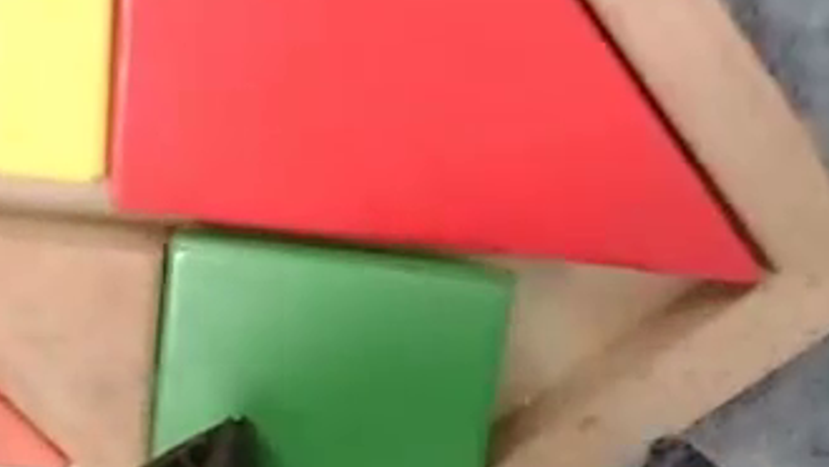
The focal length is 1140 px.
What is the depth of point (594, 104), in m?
0.116
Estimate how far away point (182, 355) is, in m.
0.125
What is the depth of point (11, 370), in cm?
13.1
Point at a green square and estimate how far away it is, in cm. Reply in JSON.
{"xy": [335, 395], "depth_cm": 12.6}
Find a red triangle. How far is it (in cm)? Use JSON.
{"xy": [350, 8], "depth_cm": 11.1}
